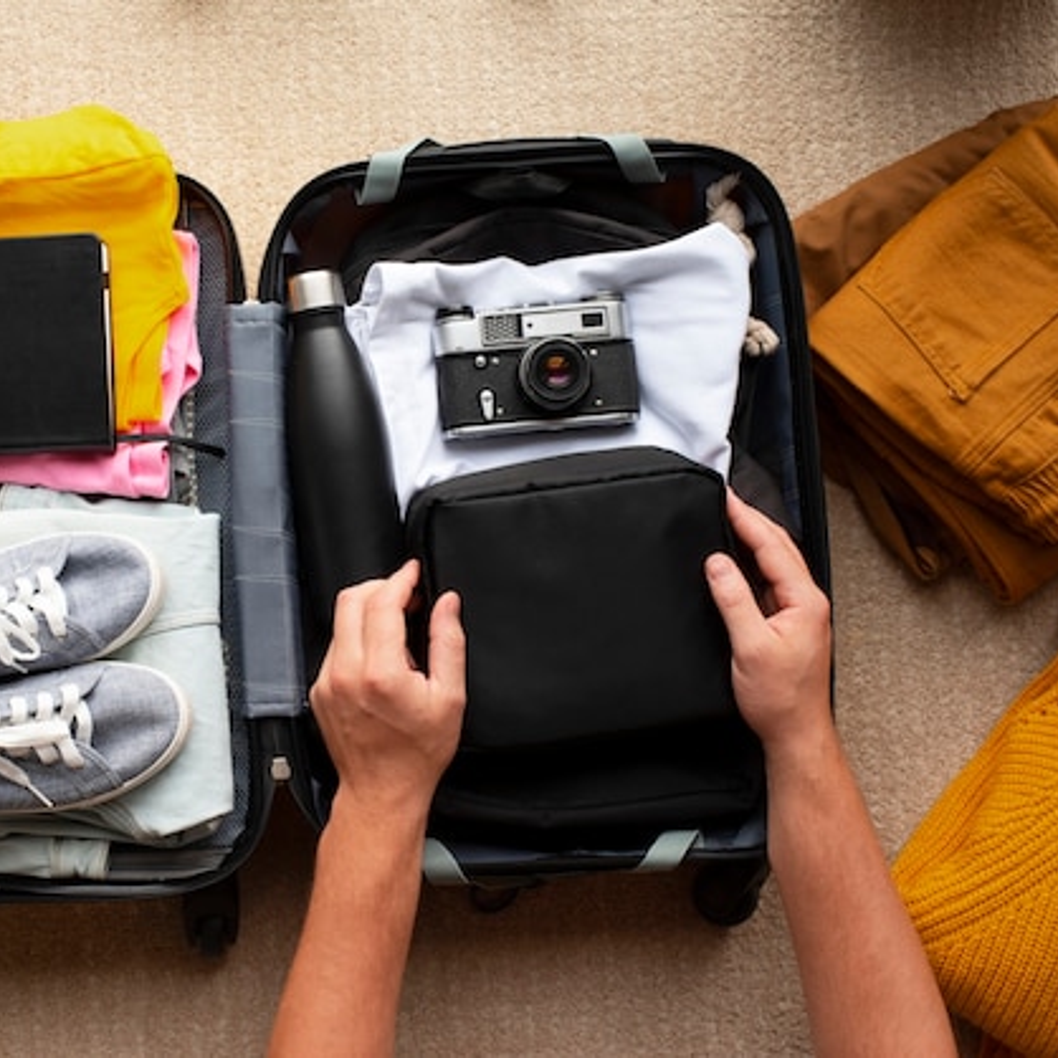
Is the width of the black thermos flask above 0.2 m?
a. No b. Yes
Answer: a. No
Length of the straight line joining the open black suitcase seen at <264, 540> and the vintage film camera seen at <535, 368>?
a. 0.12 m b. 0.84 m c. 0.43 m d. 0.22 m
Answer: d. 0.22 m
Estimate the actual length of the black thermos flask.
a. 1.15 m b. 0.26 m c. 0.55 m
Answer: b. 0.26 m
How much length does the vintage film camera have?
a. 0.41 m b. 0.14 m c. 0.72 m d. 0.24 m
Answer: b. 0.14 m
